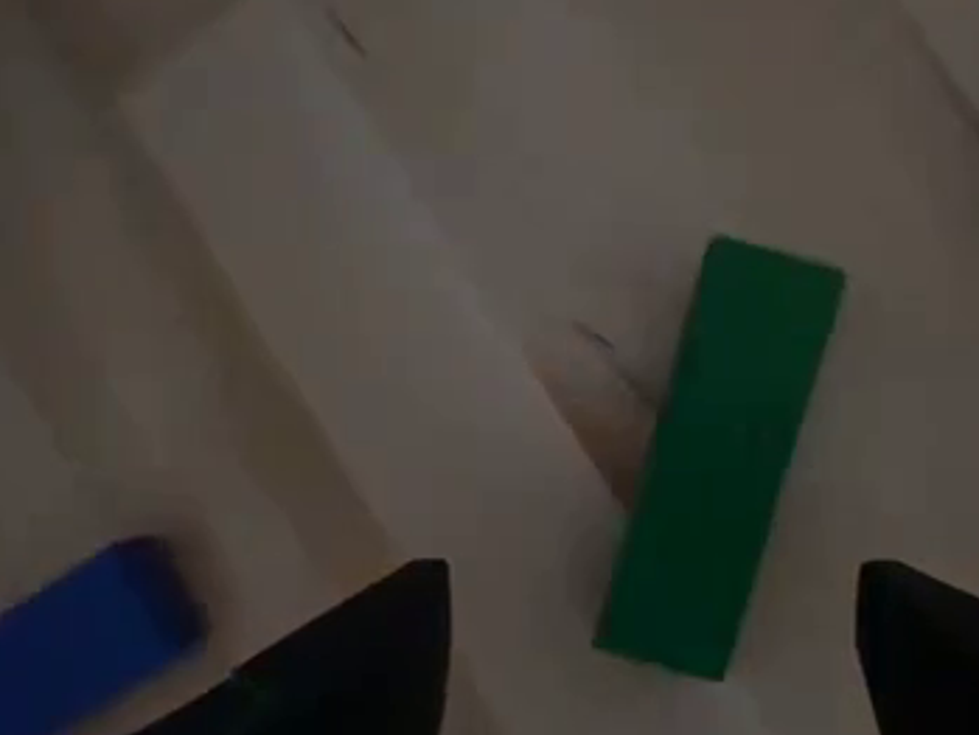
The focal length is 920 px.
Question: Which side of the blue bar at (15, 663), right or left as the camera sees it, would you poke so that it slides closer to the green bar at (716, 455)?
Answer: left

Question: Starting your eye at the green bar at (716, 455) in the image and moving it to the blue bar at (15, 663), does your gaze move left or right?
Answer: left

